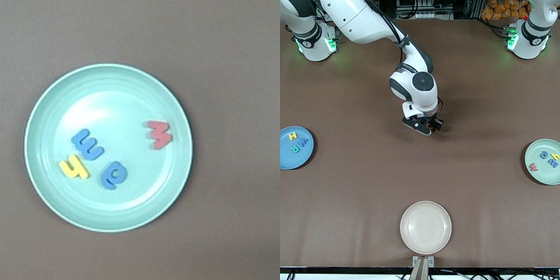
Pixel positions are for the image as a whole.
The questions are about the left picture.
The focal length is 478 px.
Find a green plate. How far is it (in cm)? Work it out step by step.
Pixel: (107, 95)
Edges: (23, 148), (192, 148)
Span in the image = 192 - 23 = 169 px
Real span ≈ 20.0 cm
Depth = focal length * real span / span in the image = 478 * 20.0 / 169 = 56.6 cm
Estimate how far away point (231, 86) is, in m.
0.577
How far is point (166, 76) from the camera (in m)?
0.574
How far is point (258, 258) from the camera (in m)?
0.616
